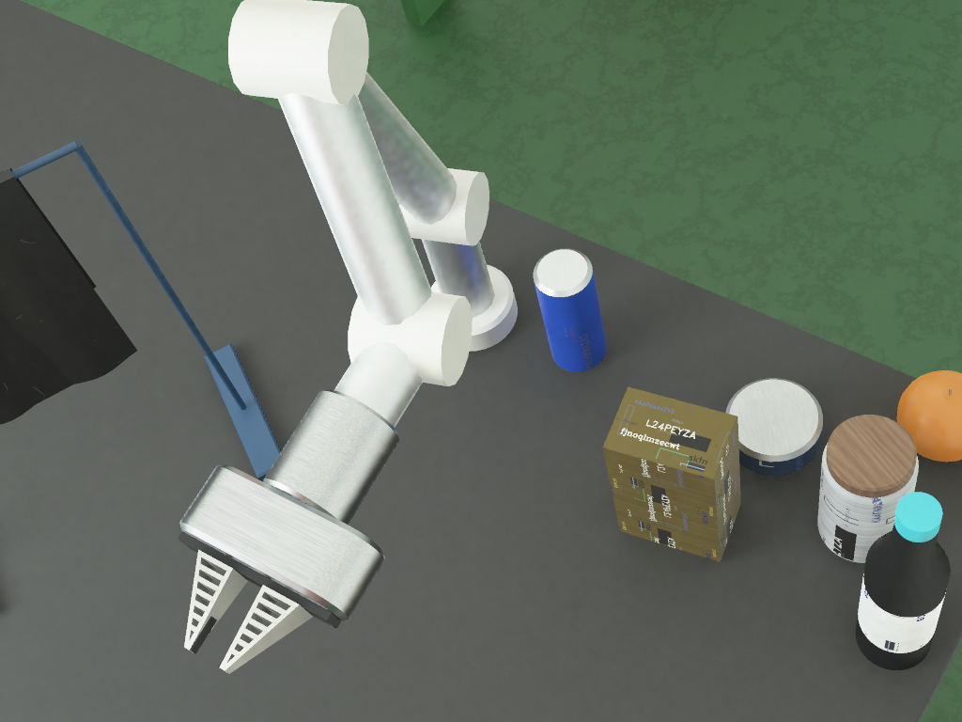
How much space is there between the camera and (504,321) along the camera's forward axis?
1321 mm

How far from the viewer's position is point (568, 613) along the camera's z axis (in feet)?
3.873

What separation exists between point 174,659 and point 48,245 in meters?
0.393

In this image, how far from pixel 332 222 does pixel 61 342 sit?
33.0cm

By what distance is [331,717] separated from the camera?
116.8 centimetres

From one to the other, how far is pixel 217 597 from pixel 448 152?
146.2cm

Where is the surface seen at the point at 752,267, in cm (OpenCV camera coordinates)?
(40.9, -14.1, 206.3)

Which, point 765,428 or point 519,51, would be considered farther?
point 519,51

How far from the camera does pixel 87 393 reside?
1.397 meters

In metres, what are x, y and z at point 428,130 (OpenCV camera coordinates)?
(-0.089, -0.392, 2.326)

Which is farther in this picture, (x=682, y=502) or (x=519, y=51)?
(x=519, y=51)

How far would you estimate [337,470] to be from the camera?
931 millimetres

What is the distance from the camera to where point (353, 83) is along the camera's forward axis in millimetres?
914

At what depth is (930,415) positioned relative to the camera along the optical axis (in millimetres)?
1146

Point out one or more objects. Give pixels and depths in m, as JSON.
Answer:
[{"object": "bottle", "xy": [904, 587], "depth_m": 0.981}, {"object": "box", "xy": [674, 472], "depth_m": 1.068}]

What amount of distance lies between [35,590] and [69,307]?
0.316m

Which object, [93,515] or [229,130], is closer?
[93,515]

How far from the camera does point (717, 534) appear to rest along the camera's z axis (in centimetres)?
113.4
